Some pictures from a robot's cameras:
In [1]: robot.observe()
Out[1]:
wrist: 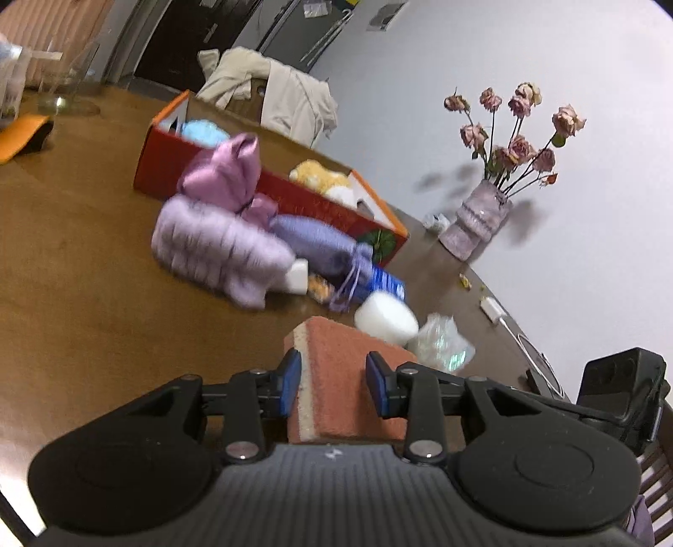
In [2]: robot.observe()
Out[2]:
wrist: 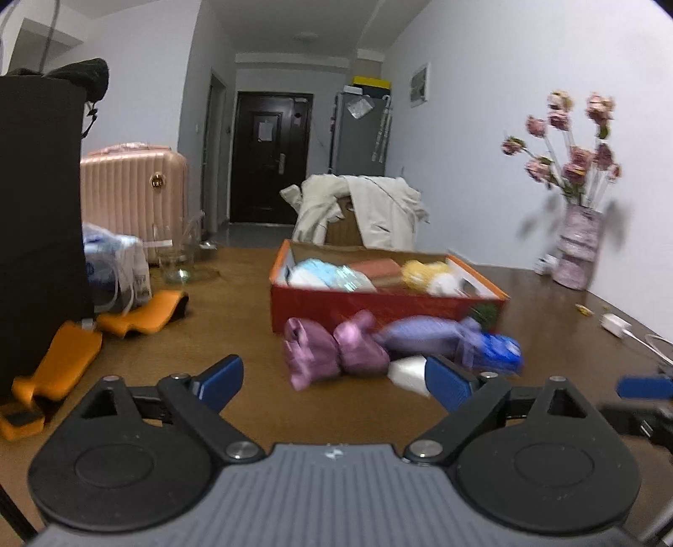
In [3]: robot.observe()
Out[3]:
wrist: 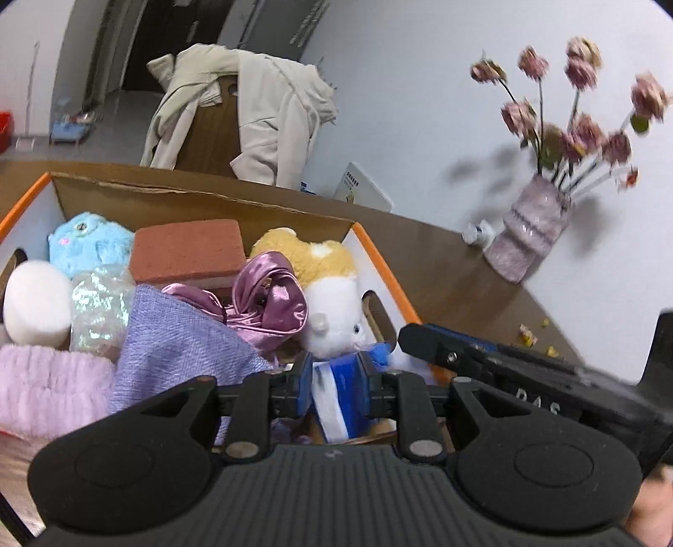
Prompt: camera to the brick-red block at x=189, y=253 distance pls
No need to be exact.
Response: 24 centimeters

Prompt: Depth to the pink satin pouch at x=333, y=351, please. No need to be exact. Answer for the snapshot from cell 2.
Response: 31 centimeters

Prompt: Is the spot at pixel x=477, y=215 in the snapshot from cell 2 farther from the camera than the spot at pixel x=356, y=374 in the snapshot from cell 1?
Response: yes

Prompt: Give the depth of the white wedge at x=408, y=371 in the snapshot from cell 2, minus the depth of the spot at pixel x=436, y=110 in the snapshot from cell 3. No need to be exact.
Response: -66 centimeters

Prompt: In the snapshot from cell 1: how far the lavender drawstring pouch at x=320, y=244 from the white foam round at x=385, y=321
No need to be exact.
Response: 9 centimeters

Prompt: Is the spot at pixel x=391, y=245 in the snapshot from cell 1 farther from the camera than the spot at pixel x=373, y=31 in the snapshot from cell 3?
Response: no

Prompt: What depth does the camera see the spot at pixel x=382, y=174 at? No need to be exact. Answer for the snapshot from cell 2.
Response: 313 centimeters

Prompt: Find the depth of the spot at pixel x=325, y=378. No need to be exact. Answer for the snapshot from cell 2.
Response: 32 centimeters

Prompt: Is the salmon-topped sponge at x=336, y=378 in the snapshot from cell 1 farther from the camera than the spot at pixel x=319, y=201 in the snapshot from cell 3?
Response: no

